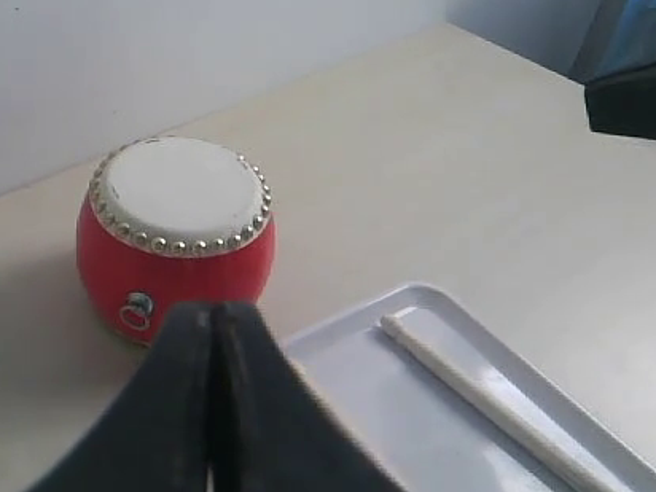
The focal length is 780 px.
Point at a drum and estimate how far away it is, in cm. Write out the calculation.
Position in the image: (174, 225)
Edges: (79, 267), (270, 193)
Span in the image = sqrt((270 - 79)^2 + (267 - 193)^2) = 205 px
Real span: about 14.1 cm
Depth = focal length * real span / span in the image = 780 * 14.1 / 205 = 53.6 cm
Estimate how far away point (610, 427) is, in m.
0.54
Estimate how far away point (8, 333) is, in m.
0.55
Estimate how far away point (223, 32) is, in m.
0.75
